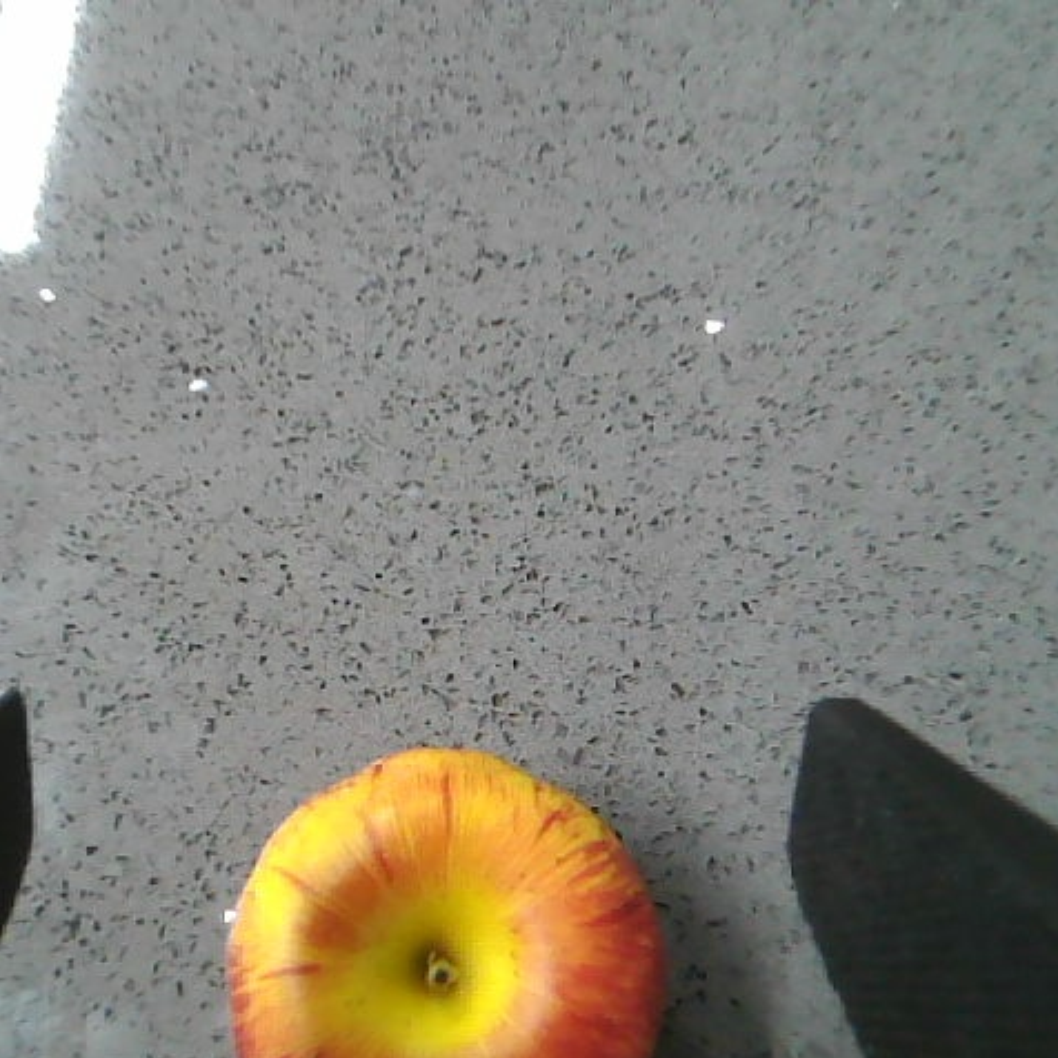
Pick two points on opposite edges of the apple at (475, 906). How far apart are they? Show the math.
Physical span ≈ 6.6 cm
Endpoints: (236, 906), (654, 906)
Apparent span = 654 - 236 = 418 px
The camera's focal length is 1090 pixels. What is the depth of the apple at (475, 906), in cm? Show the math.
Depth = focal length × physical span / apparent span = 1090 × 6.6 / 418 = 17.2 cm
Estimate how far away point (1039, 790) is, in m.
0.23
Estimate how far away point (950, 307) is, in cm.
28.6
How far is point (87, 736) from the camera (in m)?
0.24
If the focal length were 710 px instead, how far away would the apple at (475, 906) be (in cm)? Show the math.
Depth = focal length × physical span / apparent span = 710 × 6.6 / 418 = 11.2 cm
